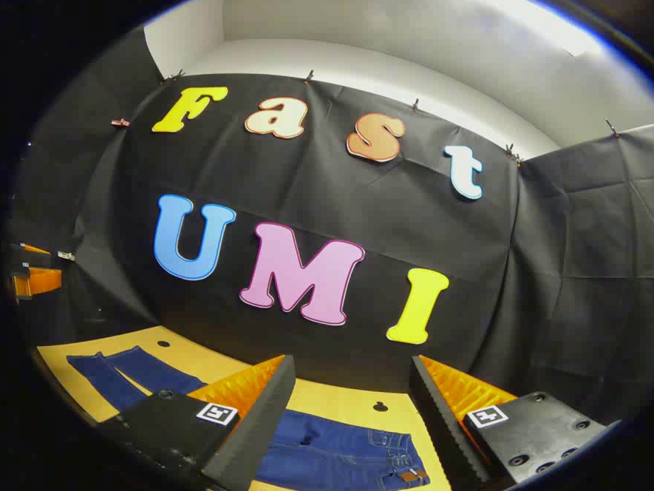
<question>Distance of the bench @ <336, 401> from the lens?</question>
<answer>67.4 cm.</answer>
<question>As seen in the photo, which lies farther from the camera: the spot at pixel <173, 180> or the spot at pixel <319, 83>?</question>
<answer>The spot at pixel <319, 83>.</answer>
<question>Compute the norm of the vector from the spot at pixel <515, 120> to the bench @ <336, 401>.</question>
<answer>288.5 cm.</answer>
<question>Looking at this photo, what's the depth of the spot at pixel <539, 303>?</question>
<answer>63.3 cm.</answer>
